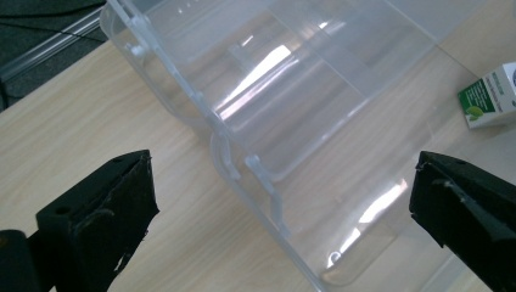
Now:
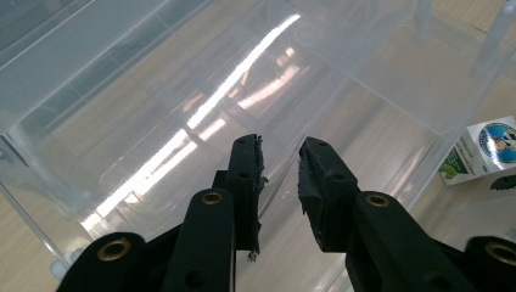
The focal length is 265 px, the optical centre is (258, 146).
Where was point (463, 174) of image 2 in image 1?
[489, 113]
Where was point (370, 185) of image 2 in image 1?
[397, 121]
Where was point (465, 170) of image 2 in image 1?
[492, 109]
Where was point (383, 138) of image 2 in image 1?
[414, 81]
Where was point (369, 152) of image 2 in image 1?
[399, 92]
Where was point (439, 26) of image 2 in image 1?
out of view
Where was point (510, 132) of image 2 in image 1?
out of view
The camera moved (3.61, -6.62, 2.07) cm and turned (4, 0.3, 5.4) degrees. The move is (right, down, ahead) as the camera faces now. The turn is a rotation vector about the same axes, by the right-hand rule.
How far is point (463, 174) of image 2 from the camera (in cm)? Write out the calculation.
Match in image 1: (489, 113)
Lens distortion: small
With the camera's turn undone = (489, 113) rotated by (-4, -0.3, -5.4) degrees = (481, 111)
Parallax in y = 111 - 174 = -63 px
Pixels from centre = 111 - 146 = -35 px
Depth = (focal length · move down - pixels from centre · move ahead) / parallax = (265 · (-6.62) - (-35) · 2.07) / (-63) = (-1754.3 - (-72.45)) / (-63) = -1681.85 / (-63) = 26.7 cm
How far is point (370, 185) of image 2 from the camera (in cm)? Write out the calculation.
Match in image 1: (397, 121)
Lens distortion: small
With the camera's turn undone = (397, 121) rotated by (-4, -0.3, -5.4) degrees = (392, 127)
Parallax in y = 127 - 185 = -58 px
Pixels from centre = 127 - 146 = -19 px
Depth = (focal length · move down - pixels from centre · move ahead) / parallax = (265 · (-6.62) - (-19) · 2.07) / (-58) = (-1754.3 - (-39.33)) / (-58) = -1714.97 / (-58) = 29.6 cm
